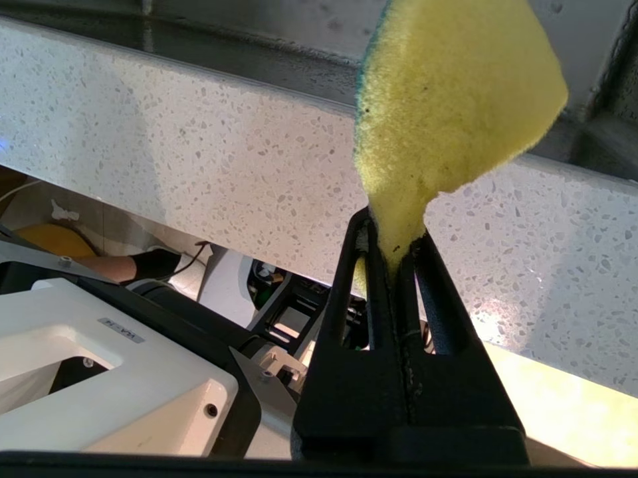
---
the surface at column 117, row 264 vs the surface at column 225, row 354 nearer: surface at column 225, row 354
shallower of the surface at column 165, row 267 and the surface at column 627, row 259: surface at column 627, row 259
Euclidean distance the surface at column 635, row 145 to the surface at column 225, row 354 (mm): 350
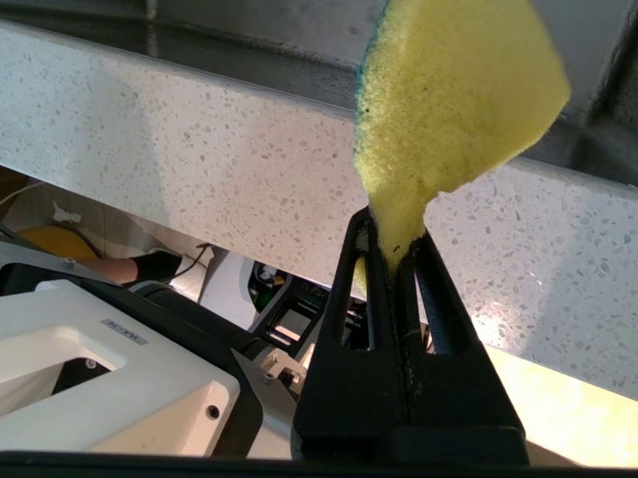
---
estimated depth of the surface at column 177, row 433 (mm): 316
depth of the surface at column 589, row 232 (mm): 192
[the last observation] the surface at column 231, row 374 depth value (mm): 371
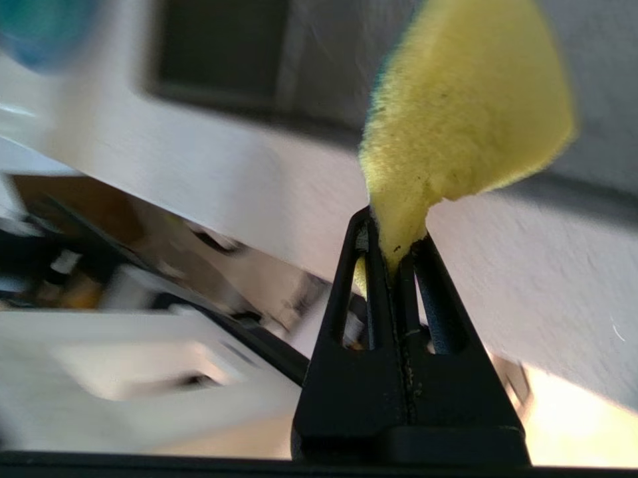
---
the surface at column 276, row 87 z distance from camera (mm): 590
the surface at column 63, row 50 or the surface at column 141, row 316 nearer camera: surface at column 141, row 316
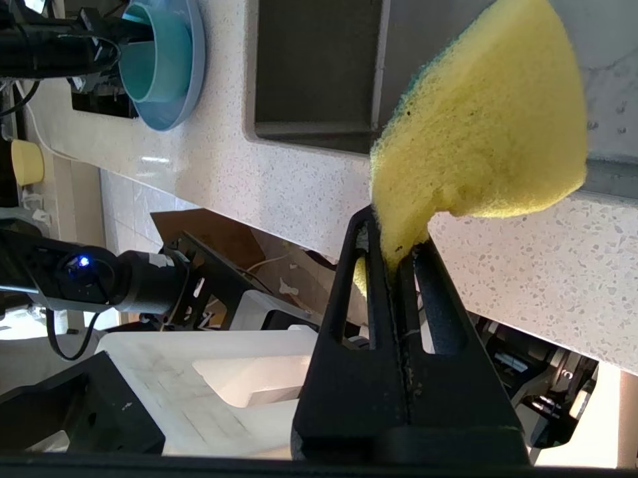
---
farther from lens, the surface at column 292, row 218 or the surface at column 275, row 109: surface at column 275, row 109
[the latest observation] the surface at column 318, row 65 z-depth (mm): 559
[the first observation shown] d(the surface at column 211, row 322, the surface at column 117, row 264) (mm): 1009
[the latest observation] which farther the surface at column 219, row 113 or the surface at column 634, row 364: surface at column 219, row 113
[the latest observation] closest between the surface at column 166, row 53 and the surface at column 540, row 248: surface at column 540, row 248
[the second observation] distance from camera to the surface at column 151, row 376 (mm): 310
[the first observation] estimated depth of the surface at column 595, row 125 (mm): 325
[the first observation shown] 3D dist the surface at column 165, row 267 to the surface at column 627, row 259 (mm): 1420
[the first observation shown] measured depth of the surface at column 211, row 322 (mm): 459
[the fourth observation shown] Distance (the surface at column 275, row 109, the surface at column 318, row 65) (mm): 96
